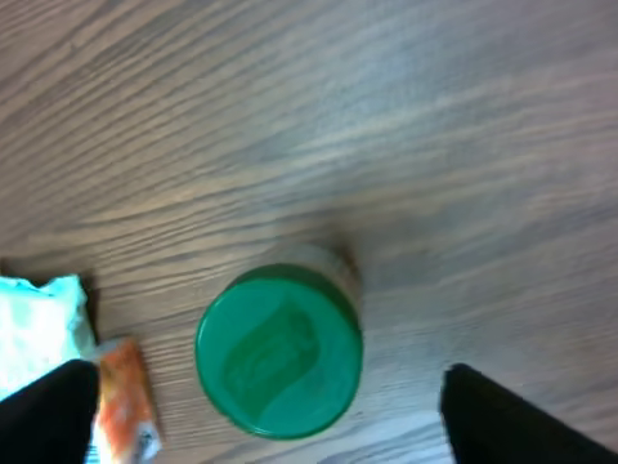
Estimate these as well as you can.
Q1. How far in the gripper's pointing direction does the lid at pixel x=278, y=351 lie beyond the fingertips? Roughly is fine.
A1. 4 centimeters or so.

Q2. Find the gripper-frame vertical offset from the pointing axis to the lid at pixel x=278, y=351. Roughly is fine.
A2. Go 2 centimeters down.

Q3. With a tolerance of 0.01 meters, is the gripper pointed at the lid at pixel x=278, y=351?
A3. No

